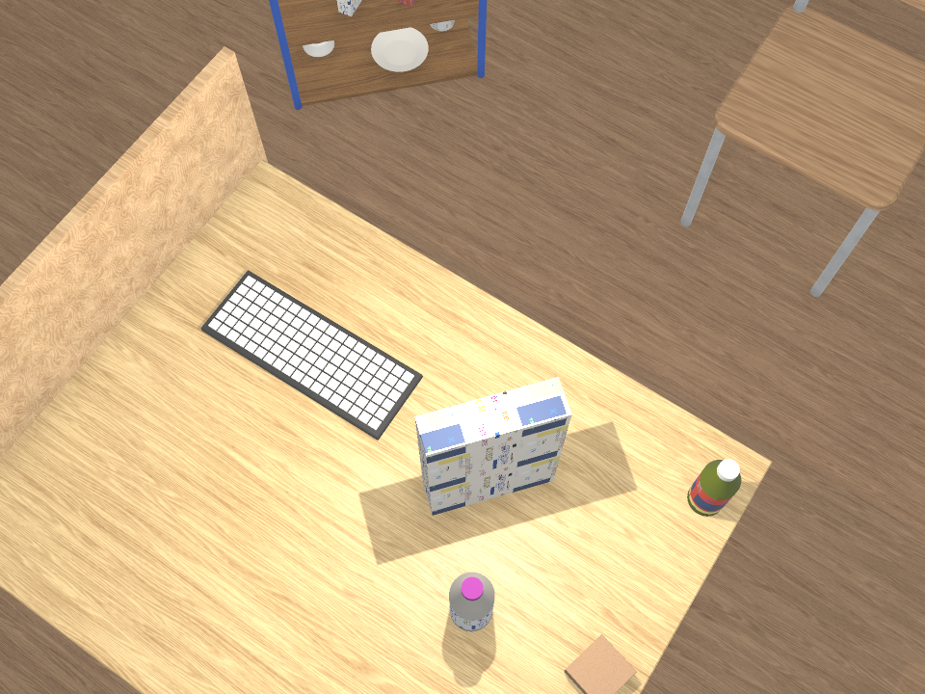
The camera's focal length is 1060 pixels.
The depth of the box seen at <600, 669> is 5 ft.
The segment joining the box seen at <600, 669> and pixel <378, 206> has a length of 5 ft.
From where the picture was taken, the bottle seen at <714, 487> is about 5 ft away.
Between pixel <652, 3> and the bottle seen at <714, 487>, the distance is 7 ft.
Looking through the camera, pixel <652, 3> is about 10 ft away.
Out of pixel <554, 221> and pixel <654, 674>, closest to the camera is pixel <654, 674>.
